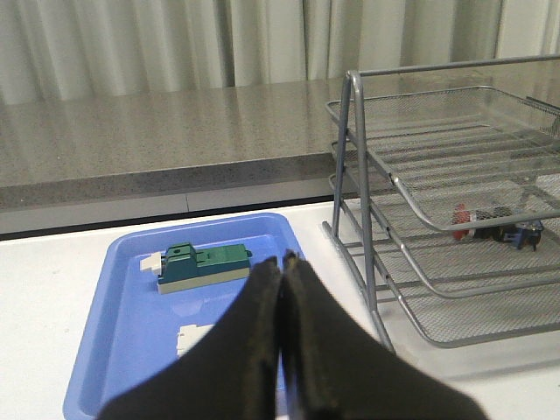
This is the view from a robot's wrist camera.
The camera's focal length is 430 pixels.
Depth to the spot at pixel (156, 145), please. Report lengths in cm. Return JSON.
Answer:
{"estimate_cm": 82.0}
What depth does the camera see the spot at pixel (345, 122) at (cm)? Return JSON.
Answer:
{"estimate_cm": 51.1}
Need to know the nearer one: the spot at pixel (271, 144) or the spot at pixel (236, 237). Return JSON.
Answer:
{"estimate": "spot at pixel (236, 237)"}
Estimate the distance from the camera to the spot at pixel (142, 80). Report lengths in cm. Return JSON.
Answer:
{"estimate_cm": 124.2}
